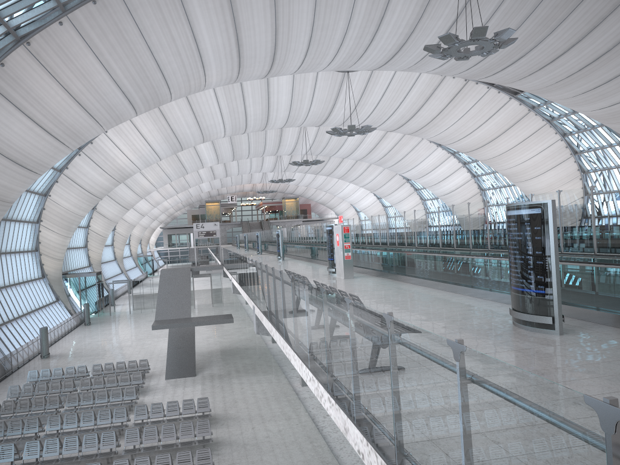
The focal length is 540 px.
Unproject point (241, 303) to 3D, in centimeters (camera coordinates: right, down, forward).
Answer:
(-682, 712, 5376)

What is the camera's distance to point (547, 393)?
190 centimetres

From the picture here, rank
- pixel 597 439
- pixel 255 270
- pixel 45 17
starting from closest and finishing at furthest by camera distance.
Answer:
1. pixel 597 439
2. pixel 255 270
3. pixel 45 17

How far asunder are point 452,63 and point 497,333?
96.6ft

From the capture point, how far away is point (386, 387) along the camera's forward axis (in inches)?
143

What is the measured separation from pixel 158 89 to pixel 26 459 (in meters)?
19.2

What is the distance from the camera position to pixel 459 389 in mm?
2572

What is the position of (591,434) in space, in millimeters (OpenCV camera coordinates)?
(887, 637, 1694)

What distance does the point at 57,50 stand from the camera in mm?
23216

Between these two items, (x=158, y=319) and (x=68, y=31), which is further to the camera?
(x=158, y=319)

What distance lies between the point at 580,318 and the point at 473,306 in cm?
230

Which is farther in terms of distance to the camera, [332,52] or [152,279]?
[152,279]

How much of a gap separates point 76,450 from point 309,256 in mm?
16554

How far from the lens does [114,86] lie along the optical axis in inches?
1038

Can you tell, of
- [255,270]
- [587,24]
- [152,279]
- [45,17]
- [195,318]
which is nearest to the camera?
[255,270]

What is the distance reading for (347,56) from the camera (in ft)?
104

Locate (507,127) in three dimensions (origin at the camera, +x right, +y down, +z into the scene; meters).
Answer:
(18.07, -9.60, 49.09)

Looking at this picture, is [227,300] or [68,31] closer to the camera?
[68,31]

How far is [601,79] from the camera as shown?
33.4 meters

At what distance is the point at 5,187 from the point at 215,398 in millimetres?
15519

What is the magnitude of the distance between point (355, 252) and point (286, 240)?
26.6 meters

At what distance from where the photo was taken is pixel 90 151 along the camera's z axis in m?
41.2

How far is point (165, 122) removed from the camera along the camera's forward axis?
140ft
